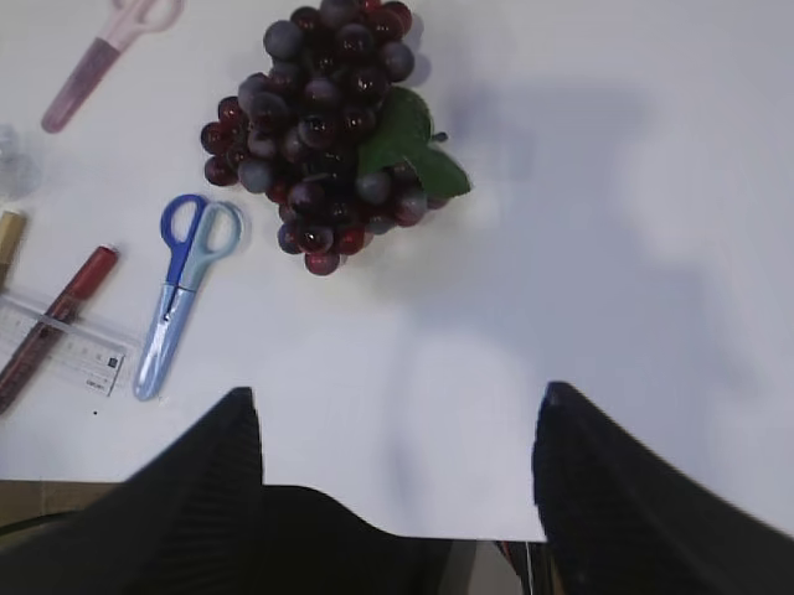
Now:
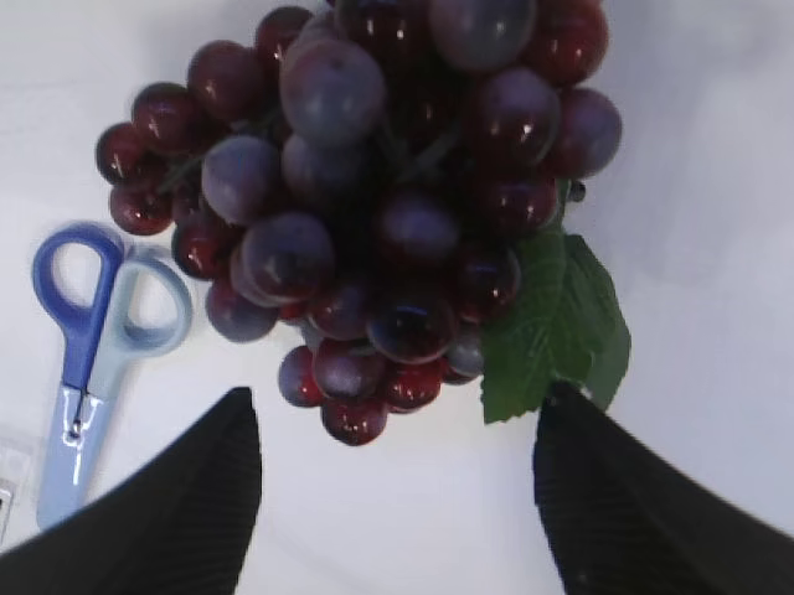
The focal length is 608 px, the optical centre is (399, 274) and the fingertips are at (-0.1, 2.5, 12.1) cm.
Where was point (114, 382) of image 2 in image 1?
[195, 277]
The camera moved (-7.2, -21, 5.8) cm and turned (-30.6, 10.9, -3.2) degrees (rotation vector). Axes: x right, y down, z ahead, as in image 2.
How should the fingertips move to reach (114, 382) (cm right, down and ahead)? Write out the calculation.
Same point in image 1: (195, 277)
Lens distortion: small
Without the rotation = (195, 277) rotated by (30.6, -10.9, 3.2) degrees = (13, -121)
Parallax in y = -121 - 382 = -503 px
Pixels from centre = -121 - 274 = -395 px
Depth = (focal length × move down - pixels from centre × move ahead) / parallax = (608 × (-21) - (-395) × 5.8) / (-503) = (-12768 - (-2291)) / (-503) = -10477 / (-503) = 20.8 cm
Right of the camera = (x - centre x) × depth / focal length = (114 - 399) × 20.8 / 608 = -9.8 cm
Down from the camera = (y - centre y) × depth / focal length = (382 - 274) × 20.8 / 608 = 3.7 cm
From the fingertips = (right, down, depth) - fingertips = (-9.8, 3.7, 20.8) - (-0.1, 2.5, 12.1) = (-9.7, 1.2, 8.7) cm
If I closed now, would that point be between the fingertips? no
